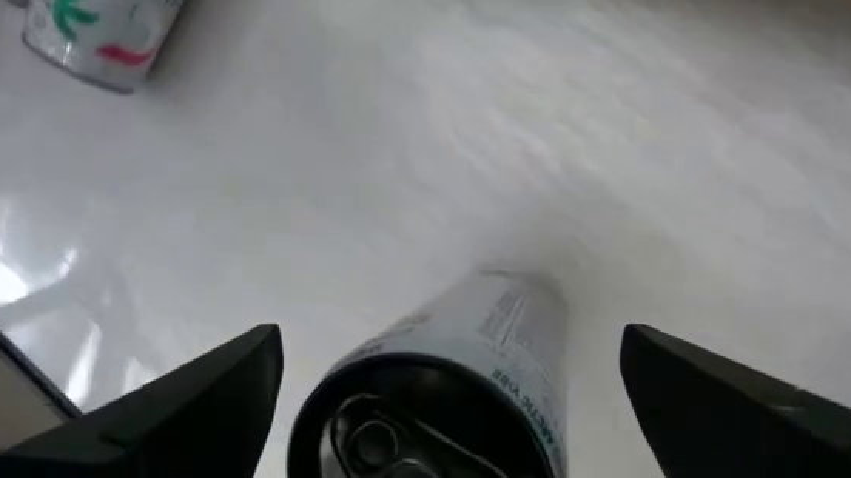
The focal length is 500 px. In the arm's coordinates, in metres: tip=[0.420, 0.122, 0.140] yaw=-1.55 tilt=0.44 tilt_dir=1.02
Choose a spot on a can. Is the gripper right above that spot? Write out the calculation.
Can: pixel (97, 26)
Spot straight below the gripper: (459, 348)
Gap right in the picture ≈ -0.205 m
Gap up in the picture ≈ 0.113 m
Picture right, in the arm's axes = (cos(yaw), sin(yaw)) = (cos(-1.55), sin(-1.55)) = (0.021, -1.000)
Picture up, in the arm's axes = (-sin(yaw), cos(yaw)) = (1.000, 0.021)
Move = gap right × picture right + gap up × picture up = -0.205 × (0.021, -1.000) + 0.113 × (1.000, 0.021) = (0.109, 0.207) m
Goal = tip + move = (0.420, 0.122) + (0.109, 0.207) = (0.529, 0.329) m
Length of the move = √(0.109² + 0.207²) = 0.234 m
Lined up (within 0.02 m)? 0.234 ≥ 0.02, so no
